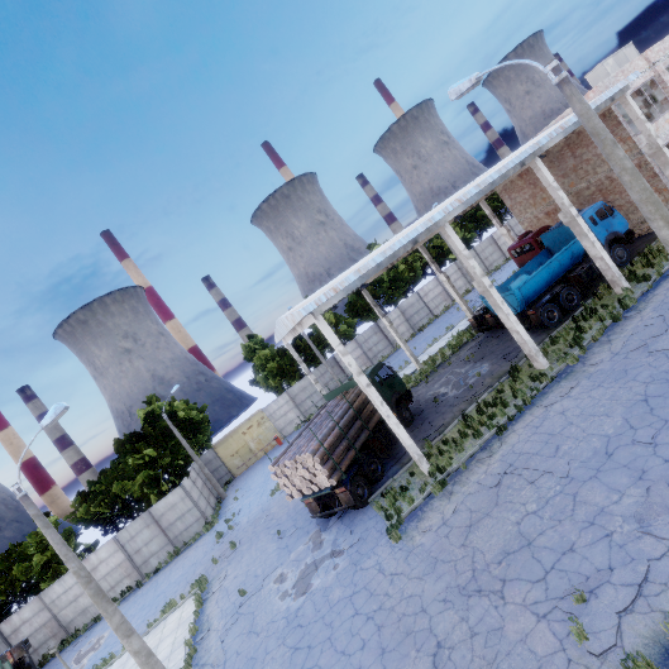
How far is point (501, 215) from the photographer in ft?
190

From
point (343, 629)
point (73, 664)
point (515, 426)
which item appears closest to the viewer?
point (343, 629)

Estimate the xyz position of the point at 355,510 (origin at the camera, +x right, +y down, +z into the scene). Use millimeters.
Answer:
(941, 7554, 17788)

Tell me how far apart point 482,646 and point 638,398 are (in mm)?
8343

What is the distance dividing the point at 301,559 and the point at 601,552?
11.8 metres

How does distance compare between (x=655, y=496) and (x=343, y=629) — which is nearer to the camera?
(x=655, y=496)

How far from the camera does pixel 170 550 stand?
3021cm

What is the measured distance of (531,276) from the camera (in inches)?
824

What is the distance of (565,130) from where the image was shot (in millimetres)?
18938

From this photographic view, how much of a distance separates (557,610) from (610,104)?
24094 millimetres

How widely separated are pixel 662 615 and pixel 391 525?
8362 millimetres

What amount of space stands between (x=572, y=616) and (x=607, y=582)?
3.99ft

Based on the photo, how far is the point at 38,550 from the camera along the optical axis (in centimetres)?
3016

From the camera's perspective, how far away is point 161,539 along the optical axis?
3022 cm

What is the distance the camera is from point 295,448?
18.4 m

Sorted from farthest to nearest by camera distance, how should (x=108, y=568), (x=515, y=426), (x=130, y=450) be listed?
(x=130, y=450), (x=108, y=568), (x=515, y=426)

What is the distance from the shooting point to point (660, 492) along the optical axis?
894 cm

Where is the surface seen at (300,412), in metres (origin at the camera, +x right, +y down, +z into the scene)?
(-3.44, 7.90, 41.52)

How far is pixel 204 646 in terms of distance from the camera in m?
16.1

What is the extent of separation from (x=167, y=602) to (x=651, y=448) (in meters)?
24.2

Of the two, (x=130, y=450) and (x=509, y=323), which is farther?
(x=130, y=450)

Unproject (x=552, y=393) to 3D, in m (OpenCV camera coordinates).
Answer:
(8.37, 2.26, 15.64)

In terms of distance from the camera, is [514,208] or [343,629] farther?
[514,208]
